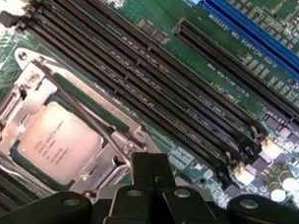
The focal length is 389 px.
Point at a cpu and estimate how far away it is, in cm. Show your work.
Pixel: (56, 137)
Edges: (27, 121), (84, 166)
Apparent span = sqrt((84 - 27)^2 + (166 - 121)^2) = 73 px
Actual span ≈ 4.3 cm
Distance = focal length * actual span / apparent span = 389 * 4.3 / 73 = 22.9 cm
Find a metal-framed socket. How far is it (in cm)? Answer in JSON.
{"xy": [7, 115], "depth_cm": 23.0}
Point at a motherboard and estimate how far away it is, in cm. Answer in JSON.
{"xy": [199, 16], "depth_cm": 20.1}
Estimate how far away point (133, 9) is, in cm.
20.6
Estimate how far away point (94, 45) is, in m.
0.21
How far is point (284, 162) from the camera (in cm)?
21.5
